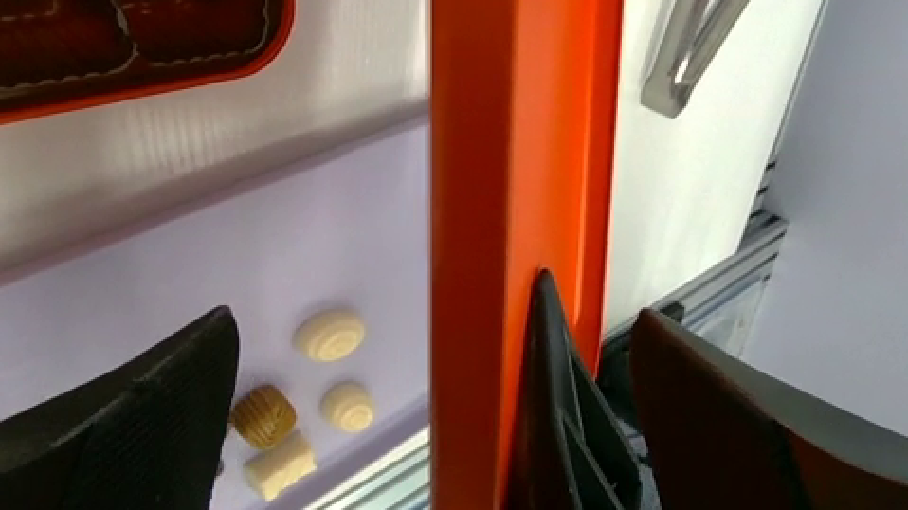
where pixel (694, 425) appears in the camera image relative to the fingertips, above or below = Below.
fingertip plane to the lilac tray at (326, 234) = 5.8 inches.
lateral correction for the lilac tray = Left.
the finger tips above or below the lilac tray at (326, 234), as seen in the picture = Below.
